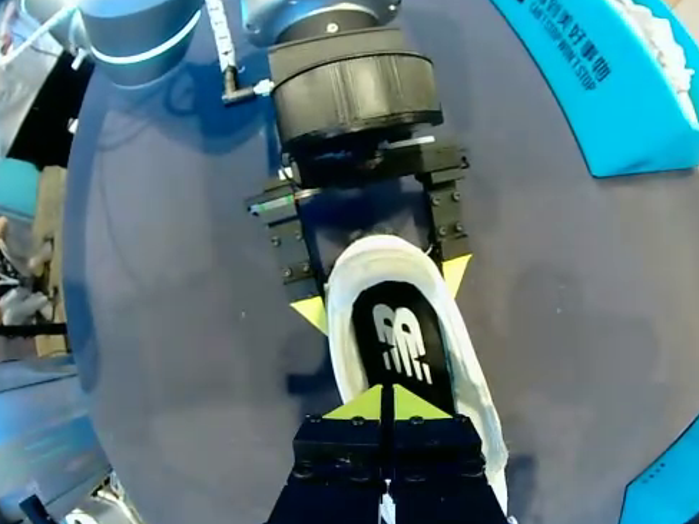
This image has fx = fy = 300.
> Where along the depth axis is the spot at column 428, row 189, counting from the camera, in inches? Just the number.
6.9
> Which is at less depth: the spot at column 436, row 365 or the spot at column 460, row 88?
spot at column 436, row 365
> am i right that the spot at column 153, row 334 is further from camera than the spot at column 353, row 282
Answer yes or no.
Yes
